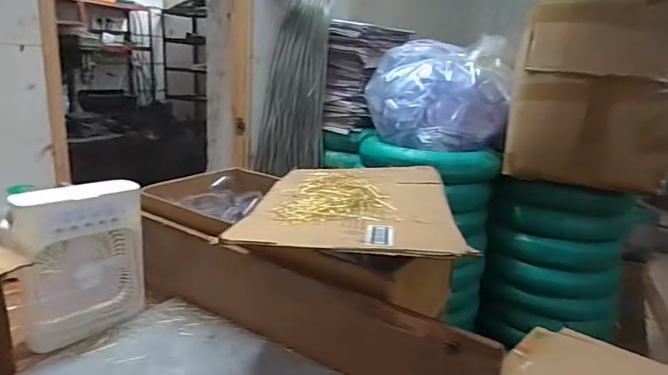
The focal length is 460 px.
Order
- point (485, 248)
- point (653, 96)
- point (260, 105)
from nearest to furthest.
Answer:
point (653, 96) → point (485, 248) → point (260, 105)

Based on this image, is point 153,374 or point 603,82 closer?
point 153,374

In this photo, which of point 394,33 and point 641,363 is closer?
point 641,363

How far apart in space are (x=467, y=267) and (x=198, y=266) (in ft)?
3.41

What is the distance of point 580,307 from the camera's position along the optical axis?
1296 mm

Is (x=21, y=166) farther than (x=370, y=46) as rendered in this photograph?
No

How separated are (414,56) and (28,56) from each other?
108.3 centimetres

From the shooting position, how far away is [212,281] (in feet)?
2.82

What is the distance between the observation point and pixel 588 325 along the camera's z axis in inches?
49.47

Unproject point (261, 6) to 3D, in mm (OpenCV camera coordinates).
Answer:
(-259, -645, 1620)

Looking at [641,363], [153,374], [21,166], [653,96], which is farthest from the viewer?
[653,96]

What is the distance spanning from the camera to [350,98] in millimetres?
1741

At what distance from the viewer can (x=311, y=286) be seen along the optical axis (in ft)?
2.47

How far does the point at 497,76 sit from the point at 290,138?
768 mm

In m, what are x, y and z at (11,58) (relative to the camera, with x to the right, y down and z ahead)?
(-0.682, -0.274, 0.966)

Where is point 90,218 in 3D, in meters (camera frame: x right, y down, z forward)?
(-0.403, 0.052, 0.755)

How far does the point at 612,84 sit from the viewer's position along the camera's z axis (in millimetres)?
1194

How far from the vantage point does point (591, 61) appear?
129.0 centimetres

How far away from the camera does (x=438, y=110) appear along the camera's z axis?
139.0 cm

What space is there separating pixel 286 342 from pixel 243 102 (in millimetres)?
1062

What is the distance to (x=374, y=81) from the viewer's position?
155.5 cm

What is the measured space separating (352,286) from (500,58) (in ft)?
3.82

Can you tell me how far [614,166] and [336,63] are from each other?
38.92 inches
